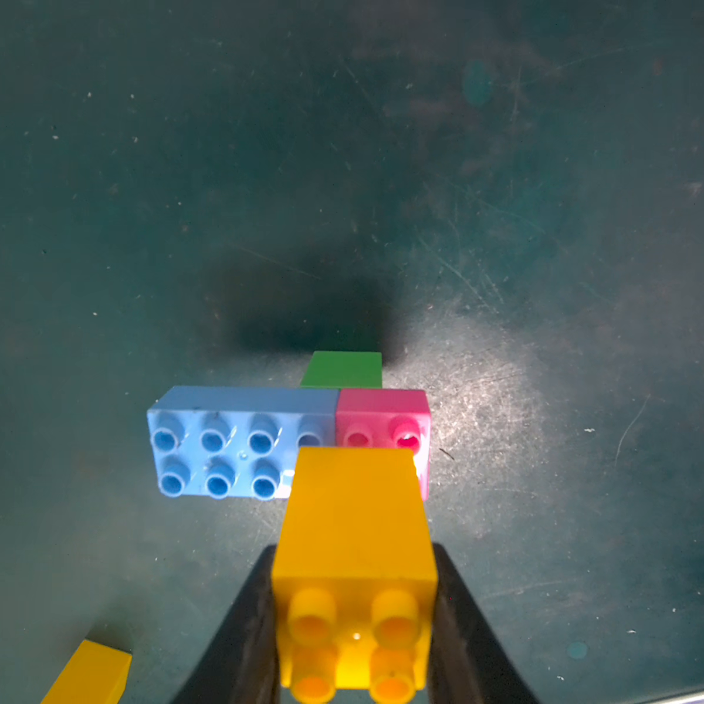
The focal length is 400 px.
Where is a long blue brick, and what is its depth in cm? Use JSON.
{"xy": [230, 436], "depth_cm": 13.4}
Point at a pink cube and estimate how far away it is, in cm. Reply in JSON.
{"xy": [382, 416], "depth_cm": 13.0}
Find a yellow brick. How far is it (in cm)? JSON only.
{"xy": [355, 578], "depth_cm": 7.6}
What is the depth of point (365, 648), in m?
0.08
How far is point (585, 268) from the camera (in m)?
0.17
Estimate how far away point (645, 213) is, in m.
0.16
